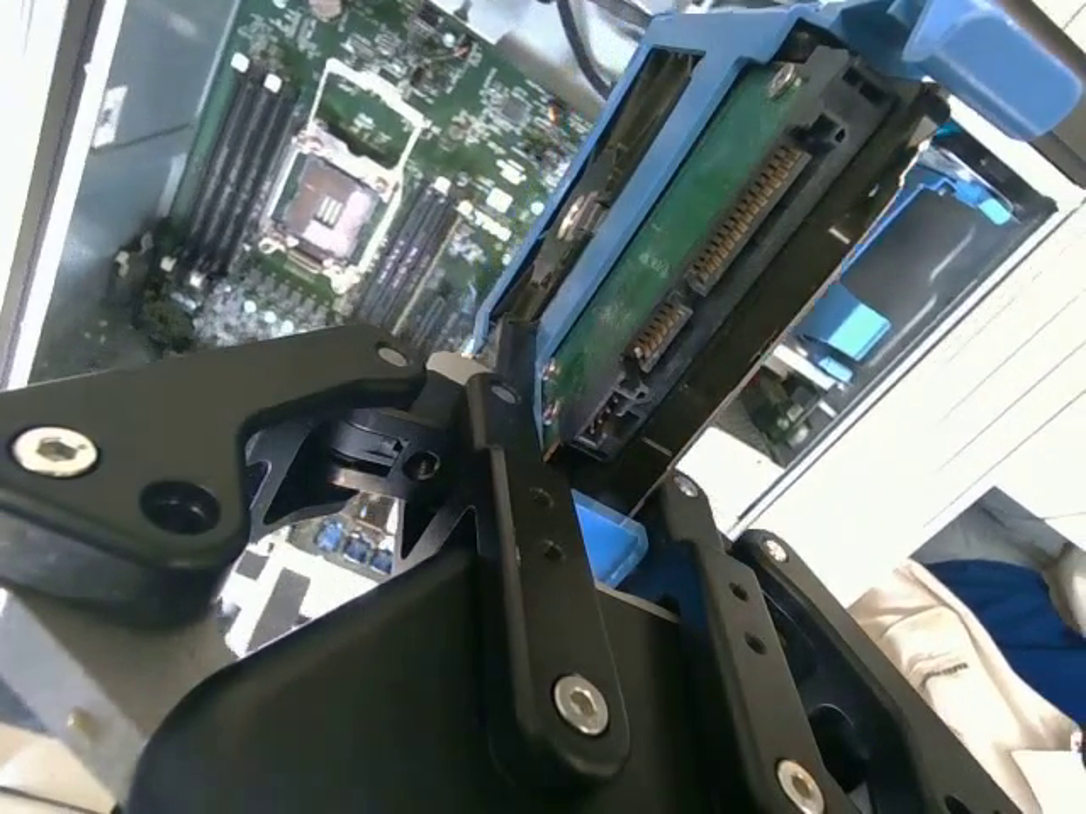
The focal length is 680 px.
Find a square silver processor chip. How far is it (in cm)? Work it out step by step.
Pixel: (330, 207)
Opposite edges: (307, 251), (345, 173)
Span in pixels = sqrt((345 - 307)^2 + (251 - 173)^2) = 87 px
Actual span ≈ 6.3 cm
Depth = focal length * actual span / span in pixels = 680 * 6.3 / 87 = 49.2 cm
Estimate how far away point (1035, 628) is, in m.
0.967
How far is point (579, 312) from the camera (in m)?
0.140
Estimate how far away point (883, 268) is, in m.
0.387
